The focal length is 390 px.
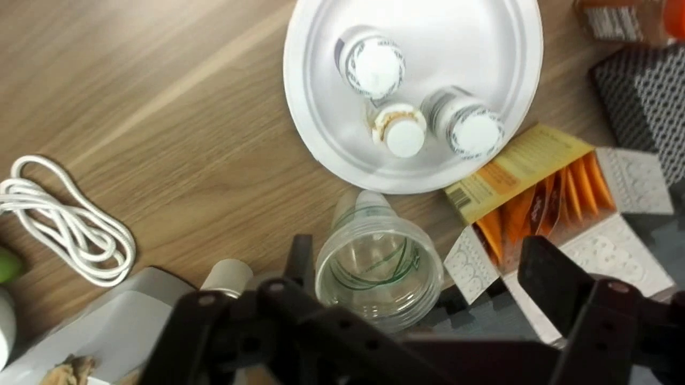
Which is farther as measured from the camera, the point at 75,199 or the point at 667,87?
the point at 75,199

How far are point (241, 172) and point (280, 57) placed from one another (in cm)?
11.5

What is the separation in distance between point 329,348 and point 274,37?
30.1cm

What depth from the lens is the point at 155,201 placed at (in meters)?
0.386

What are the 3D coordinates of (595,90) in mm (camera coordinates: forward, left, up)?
(367, -235, 97)

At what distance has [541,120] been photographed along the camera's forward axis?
376mm

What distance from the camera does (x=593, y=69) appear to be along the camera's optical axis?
35.5cm

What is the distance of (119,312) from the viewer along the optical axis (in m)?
0.370

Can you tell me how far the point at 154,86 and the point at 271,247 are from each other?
190 millimetres

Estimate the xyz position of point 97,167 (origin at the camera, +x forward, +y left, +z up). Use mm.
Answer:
(368, 231, 25)

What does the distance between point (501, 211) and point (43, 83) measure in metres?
0.419

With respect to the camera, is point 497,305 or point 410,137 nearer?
point 410,137

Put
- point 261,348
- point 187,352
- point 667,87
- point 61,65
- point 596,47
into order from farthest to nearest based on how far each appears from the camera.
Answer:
point 596,47
point 61,65
point 667,87
point 261,348
point 187,352

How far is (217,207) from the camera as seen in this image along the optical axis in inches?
15.49

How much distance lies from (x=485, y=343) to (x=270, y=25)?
0.307m

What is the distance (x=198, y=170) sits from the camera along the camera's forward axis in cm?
37.6

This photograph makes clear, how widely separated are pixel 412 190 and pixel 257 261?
0.182 meters

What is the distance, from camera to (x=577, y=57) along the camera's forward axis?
13.92 inches

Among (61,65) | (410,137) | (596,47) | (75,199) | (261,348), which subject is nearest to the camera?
(261,348)

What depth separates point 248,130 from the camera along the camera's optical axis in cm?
36.2

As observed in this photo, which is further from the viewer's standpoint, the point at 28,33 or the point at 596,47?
the point at 596,47

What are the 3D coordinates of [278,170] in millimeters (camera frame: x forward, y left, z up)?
(381, 63, 24)

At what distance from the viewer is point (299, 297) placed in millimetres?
110
